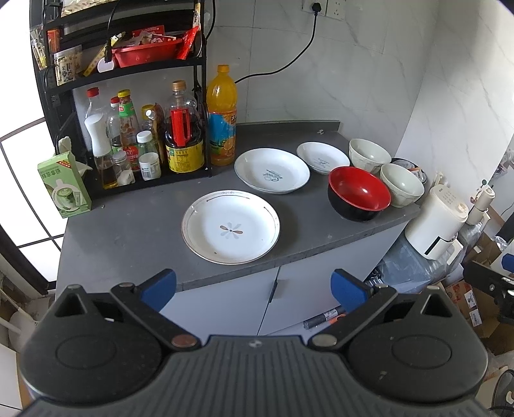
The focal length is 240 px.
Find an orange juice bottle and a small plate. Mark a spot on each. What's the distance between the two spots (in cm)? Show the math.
Orange juice bottle: pixel (222, 91), depth ≈ 54.5 cm
Small plate: pixel (229, 227), depth ≈ 52.9 cm
Gap across the image ≈ 33.8 cm
Depth gap = 54.5 - 52.9 = 1.6 cm
Distance = √(gap across the image² + depth gap²) = √(33.8² + 1.6²) = 33.8 cm
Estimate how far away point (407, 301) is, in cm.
7.7
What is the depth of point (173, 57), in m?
0.470
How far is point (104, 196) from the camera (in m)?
0.576
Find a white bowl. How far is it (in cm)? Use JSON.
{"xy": [400, 196], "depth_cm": 58.6}
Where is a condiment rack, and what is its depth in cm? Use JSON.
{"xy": [63, 113], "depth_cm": 46.8}
